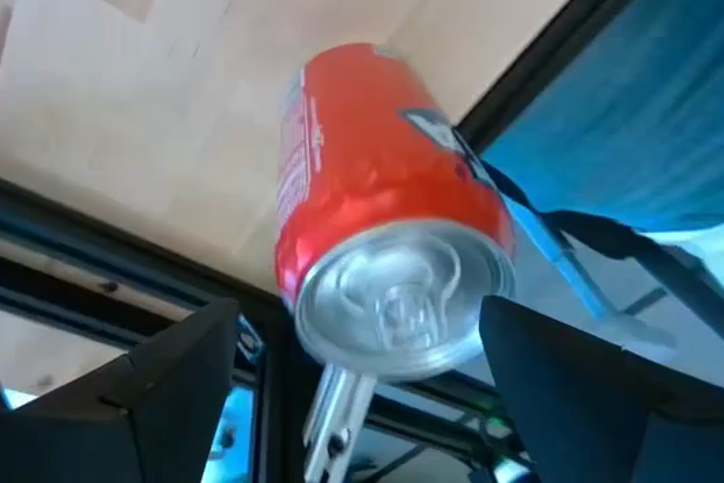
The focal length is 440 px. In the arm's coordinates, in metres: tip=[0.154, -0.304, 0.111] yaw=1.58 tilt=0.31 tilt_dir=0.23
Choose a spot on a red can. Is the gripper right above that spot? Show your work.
Red can: pixel (388, 197)
Where the gripper would land: (359, 296)
Offset right in the image ≈ 0.007 m
Offset up in the image ≈ 0.027 m
Image right, in the arm's axes = (cos(yaw), sin(yaw)) = (cos(1.58), sin(1.58)) = (-0.009, 1.000)
Image up, in the arm's axes = (-sin(yaw), cos(yaw)) = (-1.000, -0.009)
Move = offset right * image right + offset up * image up = 0.007 * (-0.009, 1.000) + 0.027 * (-1.000, -0.009) = (-0.027, 0.007) m
New position = tip + move = (0.154, -0.304) + (-0.027, 0.007) = (0.127, -0.297) m
Distance to move = sqrt((-0.027)^2 + 0.007^2) = 0.028 m
Lined up (within 0.02 m)? 0.028 >= 0.02, so no
